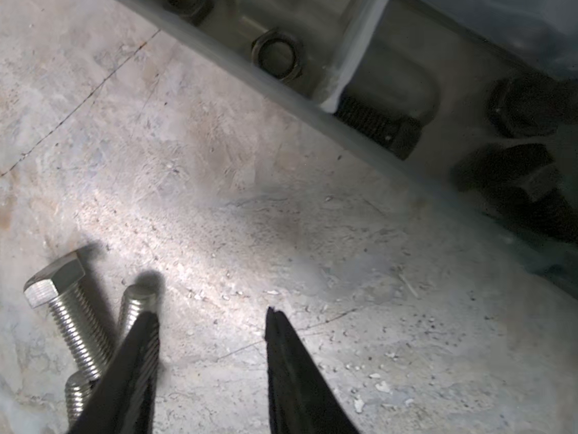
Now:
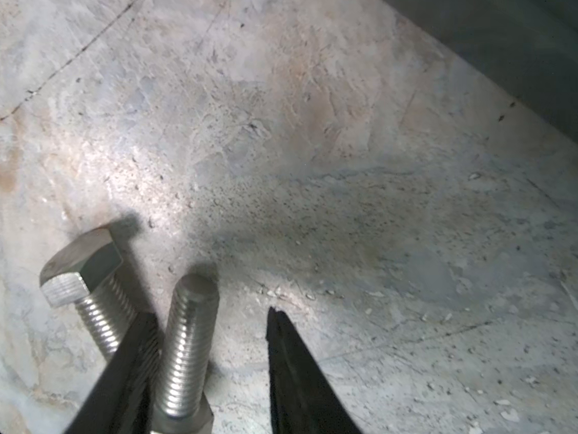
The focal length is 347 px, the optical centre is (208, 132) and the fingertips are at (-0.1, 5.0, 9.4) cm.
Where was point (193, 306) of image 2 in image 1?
[136, 305]
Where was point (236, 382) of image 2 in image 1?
[176, 374]
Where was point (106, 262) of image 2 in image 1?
[72, 273]
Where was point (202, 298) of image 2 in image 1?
[142, 297]
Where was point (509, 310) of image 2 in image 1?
[367, 298]
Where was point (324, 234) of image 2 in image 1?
[231, 247]
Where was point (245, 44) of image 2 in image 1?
[168, 116]
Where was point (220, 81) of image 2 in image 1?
[153, 141]
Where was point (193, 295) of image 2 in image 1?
[136, 295]
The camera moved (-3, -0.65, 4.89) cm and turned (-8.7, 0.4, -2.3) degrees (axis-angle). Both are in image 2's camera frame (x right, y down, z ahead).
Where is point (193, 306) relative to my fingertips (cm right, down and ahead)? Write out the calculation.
Match in image 1: (136, 305)
Lens distortion: small
With the camera's turn undone = (136, 305) rotated by (8.7, -0.4, 2.3) degrees = (132, 241)
Disparity in y = 241 - 306 = -65 px
Pixels from centre = 241 - 132 = 109 px
Depth = (focal length · move down - pixels from centre · move ahead) / disparity = (347 · (-0.65) - 109 · 4.89) / (-65) = (-225.55 - 533.01) / (-65) = -758.56 / (-65) = 11.7 cm
Right of the camera ≈ -0.5 cm
Down from the camera ≈ 5.5 cm
Offset = (right, down, depth) - fingertips = (-0.5, 5.5, 11.7) - (-0.1, 5.0, 9.4) = (-0.4, 0.5, 2.3) cm
Would closing now pinch that exact spot? no
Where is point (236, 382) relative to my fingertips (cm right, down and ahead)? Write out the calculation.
Match in image 1: (176, 374)
Lens distortion: small
With the camera's turn undone = (176, 374) rotated by (8.7, -0.4, 2.3) degrees = (169, 301)
Disparity in y = 301 - 382 = -81 px
Pixels from centre = 301 - 132 = 169 px
Depth = (focal length · move down - pixels from centre · move ahead) / disparity = (347 · (-0.65) - 169 · 4.89) / (-81) = (-225.55 - 826.41) / (-81) = -1051.96 / (-81) = 13.0 cm
Right of the camera ≈ 1.1 cm
Down from the camera ≈ 8.8 cm
Offset = (right, down, depth) - fingertips = (1.1, 8.8, 13.0) - (-0.1, 5.0, 9.4) = (1.2, 3.8, 3.6) cm
Would closing now pinch that exact spot? no
